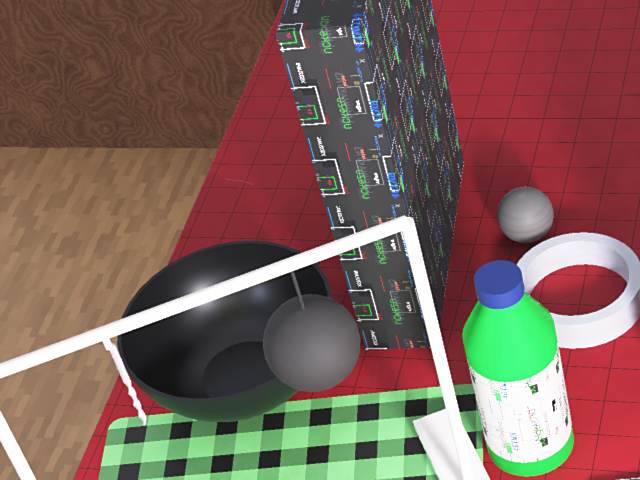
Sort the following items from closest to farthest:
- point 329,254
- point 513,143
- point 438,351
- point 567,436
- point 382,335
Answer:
point 329,254 → point 438,351 → point 567,436 → point 382,335 → point 513,143

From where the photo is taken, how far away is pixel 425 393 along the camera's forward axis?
1.186m

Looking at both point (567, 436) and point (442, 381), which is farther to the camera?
point (567, 436)

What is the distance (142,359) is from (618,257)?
356 mm

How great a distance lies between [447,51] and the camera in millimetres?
1473

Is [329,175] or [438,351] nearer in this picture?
[438,351]

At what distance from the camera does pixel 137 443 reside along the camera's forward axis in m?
1.210

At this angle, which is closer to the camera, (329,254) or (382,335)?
(329,254)

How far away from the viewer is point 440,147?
1263mm

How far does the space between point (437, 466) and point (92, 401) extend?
1.173 metres

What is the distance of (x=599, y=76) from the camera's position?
4.604 feet

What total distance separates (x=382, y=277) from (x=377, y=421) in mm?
102

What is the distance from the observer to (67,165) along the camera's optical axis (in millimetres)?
2616

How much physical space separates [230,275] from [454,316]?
17.2cm

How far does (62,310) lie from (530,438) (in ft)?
4.529

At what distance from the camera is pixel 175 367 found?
1.240m

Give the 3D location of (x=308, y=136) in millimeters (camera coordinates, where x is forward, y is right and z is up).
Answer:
(1091, -8, 68)

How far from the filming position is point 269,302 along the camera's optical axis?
1.259m

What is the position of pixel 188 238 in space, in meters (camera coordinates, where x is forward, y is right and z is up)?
(1.364, -0.108, 0.001)

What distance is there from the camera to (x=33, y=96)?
101.68 inches

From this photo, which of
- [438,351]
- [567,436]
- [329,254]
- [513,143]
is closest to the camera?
[329,254]

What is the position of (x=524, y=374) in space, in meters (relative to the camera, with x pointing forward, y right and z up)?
(1.046, 0.129, -0.085)

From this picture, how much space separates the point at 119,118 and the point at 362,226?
1.478 meters
